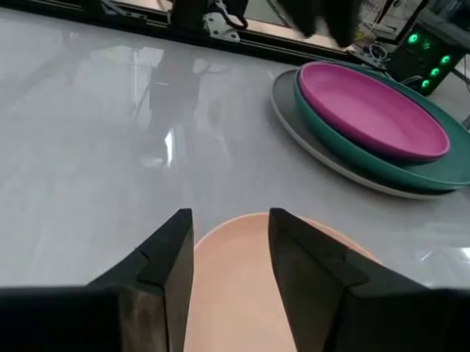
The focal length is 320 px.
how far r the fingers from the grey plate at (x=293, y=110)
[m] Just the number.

0.327

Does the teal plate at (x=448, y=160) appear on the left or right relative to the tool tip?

right

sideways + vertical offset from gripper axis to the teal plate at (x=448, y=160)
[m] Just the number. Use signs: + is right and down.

0.293, 0.059

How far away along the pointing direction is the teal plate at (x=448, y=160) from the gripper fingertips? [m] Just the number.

0.267

